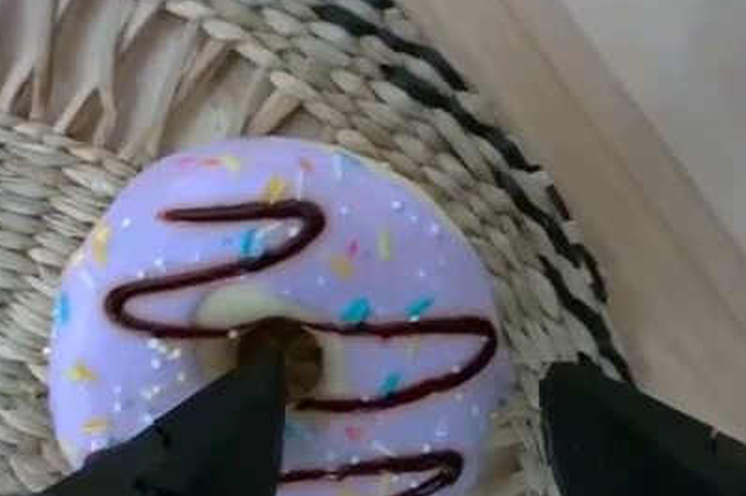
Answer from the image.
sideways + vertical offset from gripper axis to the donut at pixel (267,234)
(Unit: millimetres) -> 26 left, 28 up
